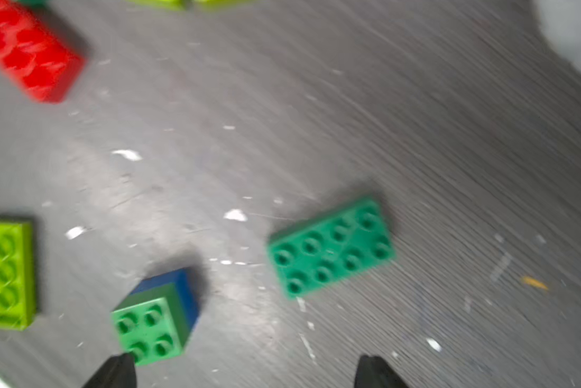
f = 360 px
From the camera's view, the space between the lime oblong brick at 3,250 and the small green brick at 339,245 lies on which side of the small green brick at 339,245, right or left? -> left
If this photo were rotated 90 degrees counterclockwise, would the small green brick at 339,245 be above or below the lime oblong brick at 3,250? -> above
